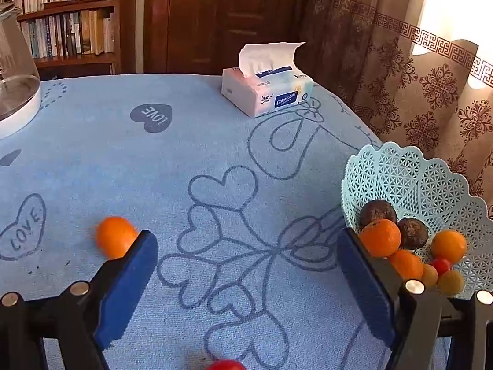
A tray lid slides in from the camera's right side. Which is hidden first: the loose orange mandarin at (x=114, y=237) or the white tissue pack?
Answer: The white tissue pack
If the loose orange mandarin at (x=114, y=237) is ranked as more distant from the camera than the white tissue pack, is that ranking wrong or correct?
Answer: Wrong
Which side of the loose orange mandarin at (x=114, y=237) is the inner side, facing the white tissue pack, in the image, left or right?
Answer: Right
